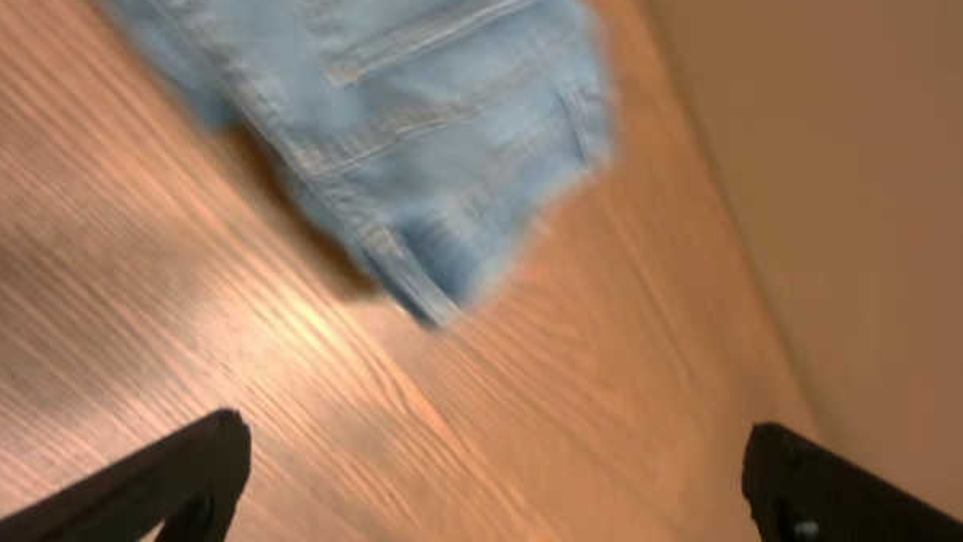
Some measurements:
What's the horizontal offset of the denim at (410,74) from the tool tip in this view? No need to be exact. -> left: 4 cm
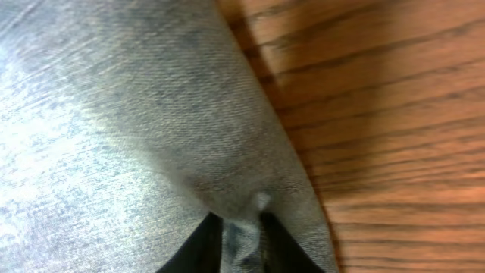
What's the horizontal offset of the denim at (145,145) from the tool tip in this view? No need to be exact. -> left: 3 cm
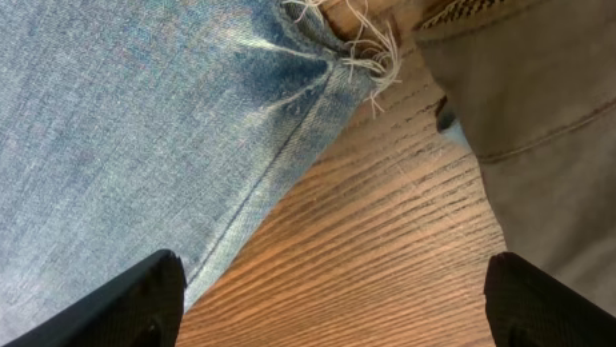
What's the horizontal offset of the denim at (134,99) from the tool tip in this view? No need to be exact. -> left: 7 cm
